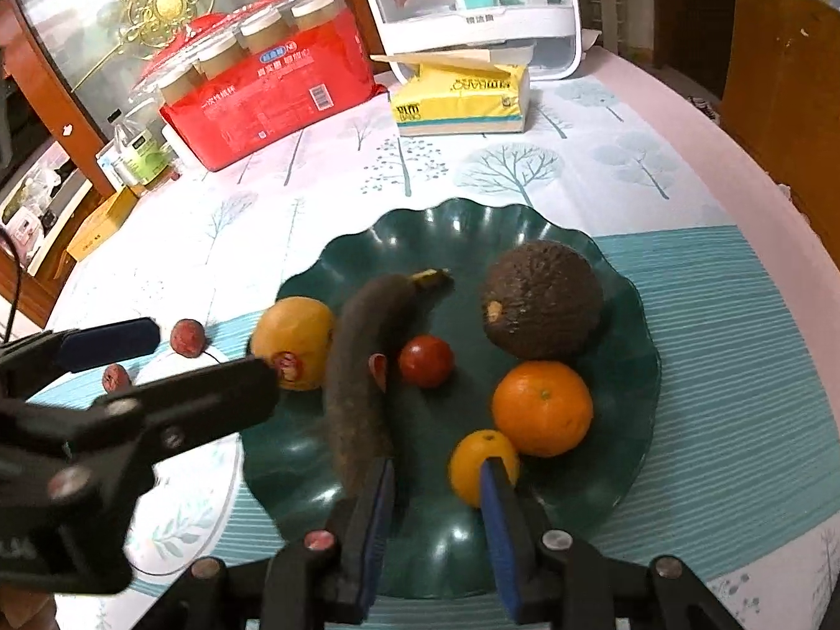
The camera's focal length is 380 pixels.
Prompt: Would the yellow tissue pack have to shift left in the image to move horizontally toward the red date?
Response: yes

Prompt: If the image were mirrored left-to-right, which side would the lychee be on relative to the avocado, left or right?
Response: right

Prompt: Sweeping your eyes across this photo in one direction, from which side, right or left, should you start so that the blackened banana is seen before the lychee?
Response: right

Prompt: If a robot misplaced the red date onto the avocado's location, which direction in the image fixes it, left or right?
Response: left

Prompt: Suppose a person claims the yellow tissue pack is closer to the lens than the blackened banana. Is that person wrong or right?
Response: wrong

